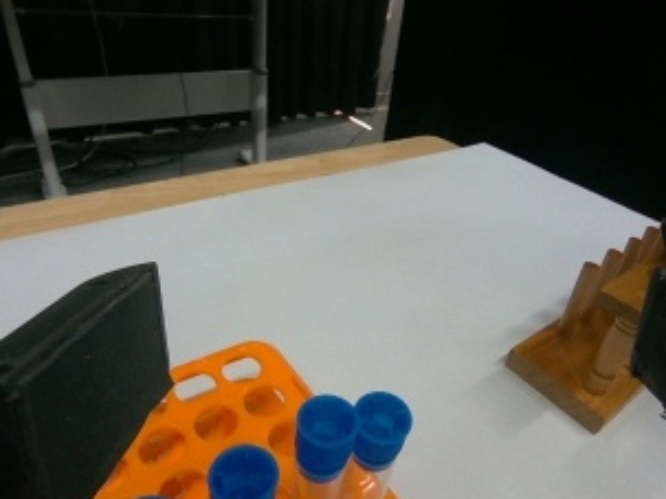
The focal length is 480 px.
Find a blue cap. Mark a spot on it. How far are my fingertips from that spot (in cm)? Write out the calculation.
Where the fingertips would meet: at (394, 296), depth ≈ 11.4 cm
Blue cap: at (245, 469), depth ≈ 11.4 cm
Ahead = object depth − fingertip depth = 11.4 − 11.4 = 0.0 cm
Right of the fingertips ≈ -3.6 cm
Down from the fingertips ≈ 4.2 cm
Straight-line distance = √(ahead² + right² + down²) = √(0.0² + (-3.6)² + 4.2²) = 5.5 cm
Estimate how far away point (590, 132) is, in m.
1.085
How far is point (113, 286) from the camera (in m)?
0.074
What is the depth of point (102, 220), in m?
0.406
